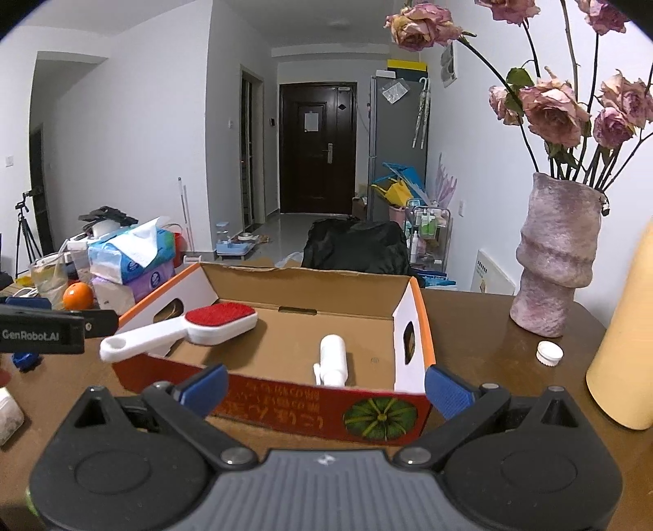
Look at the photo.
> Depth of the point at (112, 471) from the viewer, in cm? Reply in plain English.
From the lens, the point at (112, 471) is about 4.1 cm away.
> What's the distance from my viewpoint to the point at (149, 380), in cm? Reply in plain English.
From where the picture was taken, the point at (149, 380) is about 25.7 cm away.
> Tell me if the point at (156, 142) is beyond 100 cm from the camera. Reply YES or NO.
YES
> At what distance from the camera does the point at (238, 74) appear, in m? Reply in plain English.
The camera is separated from the point at (238, 74) by 2.621 m.
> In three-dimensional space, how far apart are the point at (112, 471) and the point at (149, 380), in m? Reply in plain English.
The point at (149, 380) lies at a distance from the point at (112, 471) of about 0.260 m.
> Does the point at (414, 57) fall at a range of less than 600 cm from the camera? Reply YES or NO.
YES
